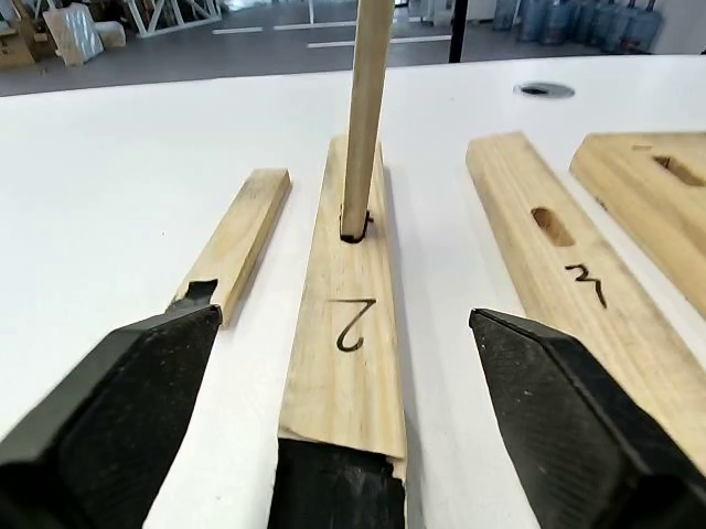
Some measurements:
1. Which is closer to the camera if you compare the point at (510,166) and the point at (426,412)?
the point at (426,412)
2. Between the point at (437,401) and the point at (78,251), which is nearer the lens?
the point at (437,401)
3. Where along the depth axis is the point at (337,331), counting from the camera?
12.3 centimetres
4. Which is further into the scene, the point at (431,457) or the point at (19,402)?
the point at (19,402)
